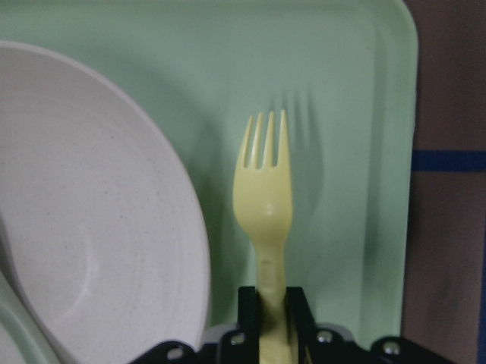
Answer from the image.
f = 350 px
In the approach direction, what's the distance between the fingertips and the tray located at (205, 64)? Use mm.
25
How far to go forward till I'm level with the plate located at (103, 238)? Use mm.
22
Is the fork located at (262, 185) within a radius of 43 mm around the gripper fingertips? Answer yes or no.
No.
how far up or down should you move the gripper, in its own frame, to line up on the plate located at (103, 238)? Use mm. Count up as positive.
27
